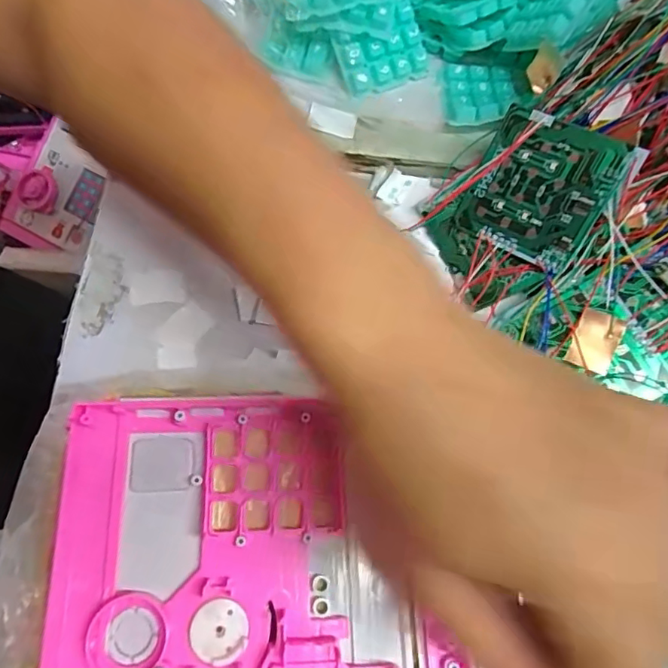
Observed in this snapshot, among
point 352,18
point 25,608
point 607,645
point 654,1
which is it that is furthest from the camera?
point 352,18

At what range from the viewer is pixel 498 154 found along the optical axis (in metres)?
0.30

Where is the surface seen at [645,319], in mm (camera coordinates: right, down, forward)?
(160, -7, 275)

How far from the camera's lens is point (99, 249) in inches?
11.92

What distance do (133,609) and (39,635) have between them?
0.04 meters

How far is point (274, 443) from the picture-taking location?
0.818 ft

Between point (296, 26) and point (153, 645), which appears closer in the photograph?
point (153, 645)

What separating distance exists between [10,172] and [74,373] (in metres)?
0.51

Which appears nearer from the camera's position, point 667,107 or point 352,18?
point 667,107

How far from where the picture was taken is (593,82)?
0.28 meters

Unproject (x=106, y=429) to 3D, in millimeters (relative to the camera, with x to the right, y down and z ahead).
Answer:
(-101, 42, 235)

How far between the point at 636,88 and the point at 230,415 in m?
0.26

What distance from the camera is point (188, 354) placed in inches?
11.23

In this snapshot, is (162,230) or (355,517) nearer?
(355,517)

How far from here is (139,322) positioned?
0.29m

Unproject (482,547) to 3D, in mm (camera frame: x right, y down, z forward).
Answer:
(38, 54, 137)

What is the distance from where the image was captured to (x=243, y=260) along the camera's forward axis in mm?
180

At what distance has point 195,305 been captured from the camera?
0.30 meters

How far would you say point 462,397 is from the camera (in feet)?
0.47

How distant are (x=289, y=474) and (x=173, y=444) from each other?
5.4cm

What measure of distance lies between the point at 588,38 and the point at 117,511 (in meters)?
0.33

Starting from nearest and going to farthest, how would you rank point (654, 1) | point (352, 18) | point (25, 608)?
point (25, 608), point (654, 1), point (352, 18)

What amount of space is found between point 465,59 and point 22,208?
0.53 meters
